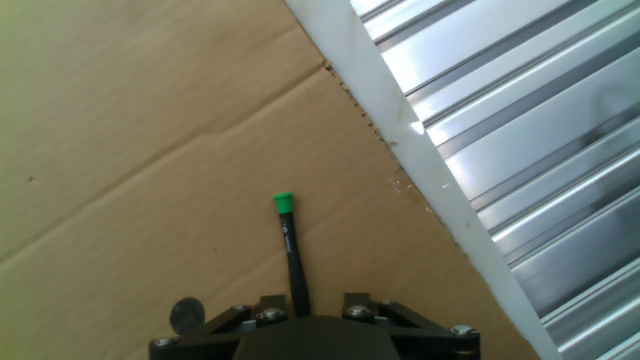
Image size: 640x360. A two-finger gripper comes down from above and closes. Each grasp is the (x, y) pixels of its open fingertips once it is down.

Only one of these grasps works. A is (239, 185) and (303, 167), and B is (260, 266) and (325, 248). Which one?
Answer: B

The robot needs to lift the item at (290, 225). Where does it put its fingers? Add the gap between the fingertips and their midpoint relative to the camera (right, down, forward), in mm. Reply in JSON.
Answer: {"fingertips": [[258, 260], [330, 250]], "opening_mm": 43, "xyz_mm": [-17, 47, 268]}

